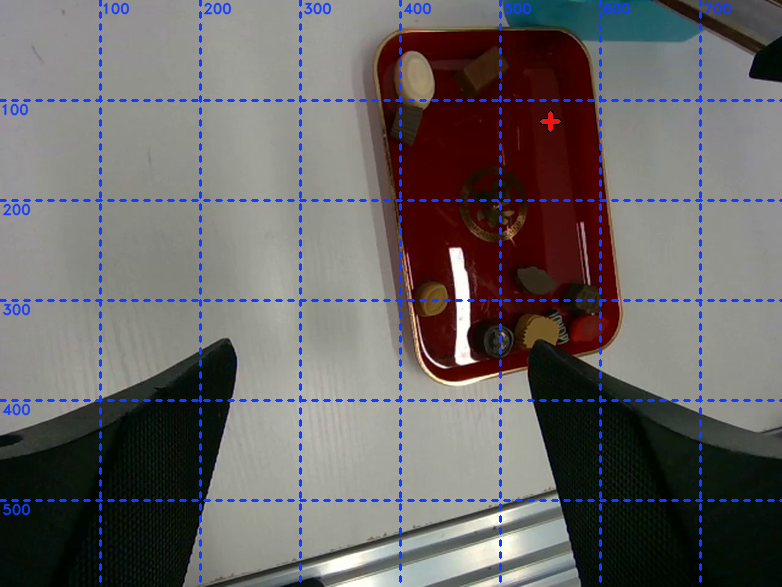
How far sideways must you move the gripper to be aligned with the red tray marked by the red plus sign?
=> Close to 125mm right.
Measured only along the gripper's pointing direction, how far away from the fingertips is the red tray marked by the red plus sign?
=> It's 250mm.
